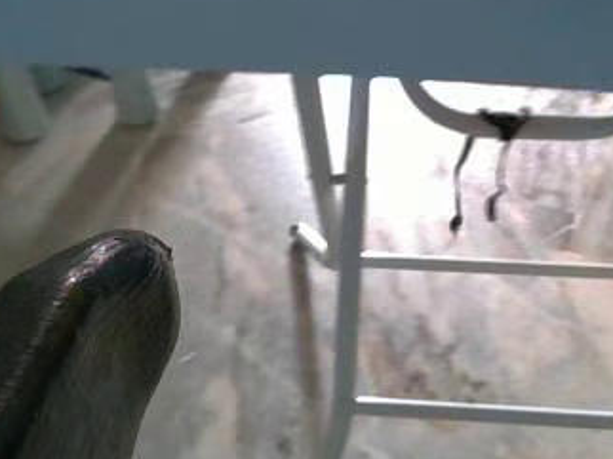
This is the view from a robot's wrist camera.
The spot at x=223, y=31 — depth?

approximately 21.5 centimeters

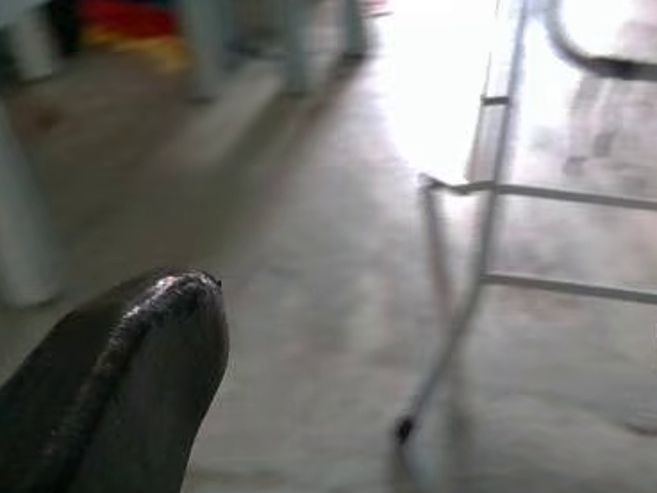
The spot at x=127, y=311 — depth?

approximately 7.7 centimeters

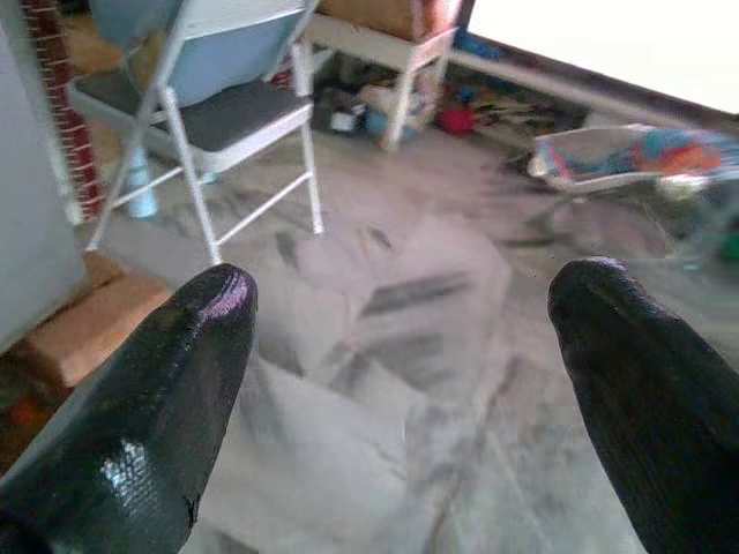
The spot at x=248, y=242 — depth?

approximately 128.4 centimeters

